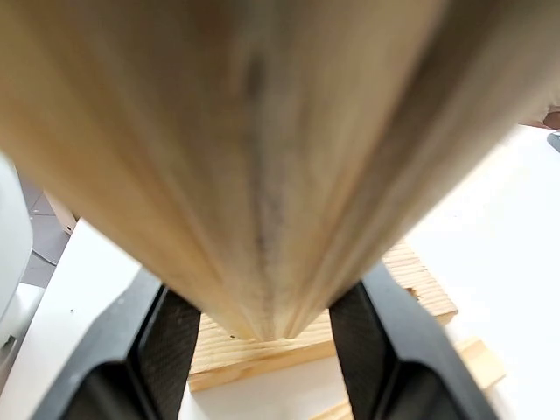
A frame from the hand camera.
Which object has the greater depth, point (529, 291) or point (530, 42)? Format: JSON Answer: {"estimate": "point (529, 291)"}
Point (185, 353) and point (13, 213): which of them is farther from the lens? Format: JSON Answer: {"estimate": "point (13, 213)"}
Would you say point (157, 312) or point (349, 64) is farther from the camera? Format: JSON Answer: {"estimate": "point (157, 312)"}
what depth is point (177, 315) at
Give it in inches. Format: JSON Answer: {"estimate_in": 2.8}
Point (185, 353) and point (530, 42): distance? Give it in inches. Format: JSON Answer: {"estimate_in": 3.7}
How distant is point (529, 291) from point (177, 315)? Give it in inches. Format: JSON Answer: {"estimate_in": 15.2}
What is the Euclidean distance between point (157, 312) and point (349, 64)? Give it in inches. Format: JSON Answer: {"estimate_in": 2.4}
